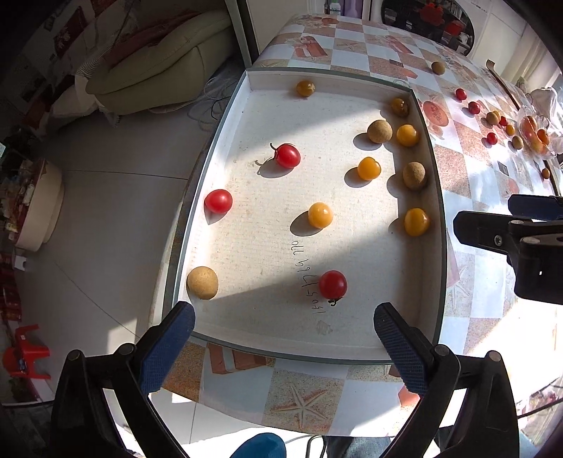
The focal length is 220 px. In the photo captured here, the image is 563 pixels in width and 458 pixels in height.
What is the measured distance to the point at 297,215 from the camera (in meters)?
0.184

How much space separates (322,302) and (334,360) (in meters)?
0.050

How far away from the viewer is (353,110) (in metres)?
0.211

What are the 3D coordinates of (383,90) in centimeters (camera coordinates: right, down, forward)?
(12.1, -18.1, 19.7)

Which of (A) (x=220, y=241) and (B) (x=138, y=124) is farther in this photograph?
(B) (x=138, y=124)

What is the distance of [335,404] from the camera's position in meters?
0.144

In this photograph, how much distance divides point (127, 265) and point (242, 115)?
939 millimetres

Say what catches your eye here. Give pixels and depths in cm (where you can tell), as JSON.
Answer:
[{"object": "red tomato", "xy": [333, 284], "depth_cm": 15.2}, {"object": "shallow white tray", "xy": [246, 92], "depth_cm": 21.9}, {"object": "yellow tomato", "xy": [416, 221], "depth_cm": 15.9}, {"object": "sofa", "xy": [148, 67]}]

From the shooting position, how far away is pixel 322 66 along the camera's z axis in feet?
0.802

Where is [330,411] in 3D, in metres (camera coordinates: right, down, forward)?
(0.041, 0.148, 0.142)

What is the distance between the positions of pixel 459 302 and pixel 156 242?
38.92 inches

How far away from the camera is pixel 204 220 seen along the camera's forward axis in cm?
18.4

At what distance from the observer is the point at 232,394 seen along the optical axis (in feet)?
0.506

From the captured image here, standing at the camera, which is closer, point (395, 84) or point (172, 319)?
point (172, 319)

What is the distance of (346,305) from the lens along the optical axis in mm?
164

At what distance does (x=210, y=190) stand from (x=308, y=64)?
0.817ft

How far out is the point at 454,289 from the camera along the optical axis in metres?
0.158
